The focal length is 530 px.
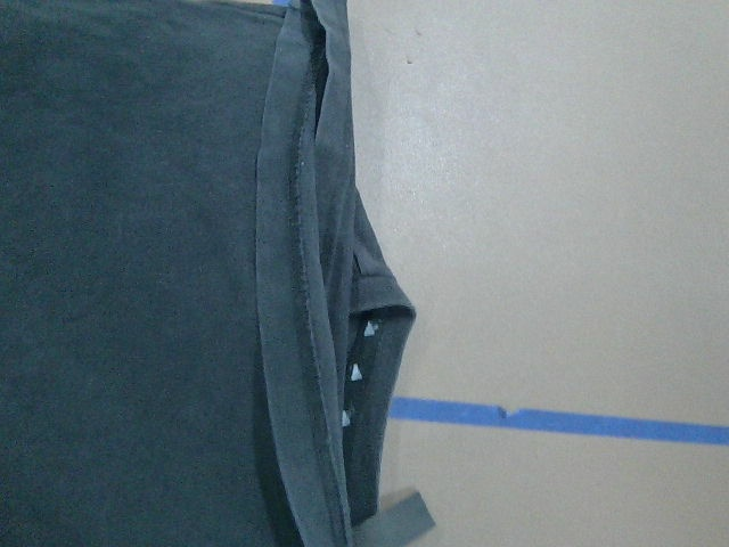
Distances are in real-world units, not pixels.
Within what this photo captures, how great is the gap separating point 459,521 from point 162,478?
0.130 metres

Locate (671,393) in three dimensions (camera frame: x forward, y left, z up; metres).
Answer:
(0.279, -0.162, -0.065)

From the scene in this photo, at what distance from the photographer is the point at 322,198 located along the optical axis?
0.247 metres

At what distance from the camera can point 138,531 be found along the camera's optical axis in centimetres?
20.3

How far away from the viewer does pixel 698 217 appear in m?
0.315

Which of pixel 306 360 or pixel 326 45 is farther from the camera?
pixel 326 45

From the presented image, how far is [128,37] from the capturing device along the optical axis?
10.03 inches

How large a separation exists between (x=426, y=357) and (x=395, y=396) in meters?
0.024

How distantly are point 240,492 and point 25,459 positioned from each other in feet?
0.269

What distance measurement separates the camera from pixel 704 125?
33.6cm

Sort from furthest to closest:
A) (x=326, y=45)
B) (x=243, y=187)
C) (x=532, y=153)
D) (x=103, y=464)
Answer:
(x=532, y=153), (x=326, y=45), (x=243, y=187), (x=103, y=464)

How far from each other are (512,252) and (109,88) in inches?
8.41

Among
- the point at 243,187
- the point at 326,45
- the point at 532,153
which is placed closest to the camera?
the point at 243,187

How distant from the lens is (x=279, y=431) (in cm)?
22.2

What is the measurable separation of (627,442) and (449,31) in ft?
0.806

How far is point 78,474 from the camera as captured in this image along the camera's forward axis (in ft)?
0.664

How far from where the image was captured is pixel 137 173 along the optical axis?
0.779 feet

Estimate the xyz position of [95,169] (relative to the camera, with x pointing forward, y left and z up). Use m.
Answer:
(0.234, 0.120, 0.046)

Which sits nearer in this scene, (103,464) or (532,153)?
(103,464)

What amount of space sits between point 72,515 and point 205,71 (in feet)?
0.665

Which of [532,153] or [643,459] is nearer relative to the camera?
[643,459]

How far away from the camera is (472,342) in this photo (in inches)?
10.26

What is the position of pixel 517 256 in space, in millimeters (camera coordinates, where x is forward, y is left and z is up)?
(279, -80, 8)
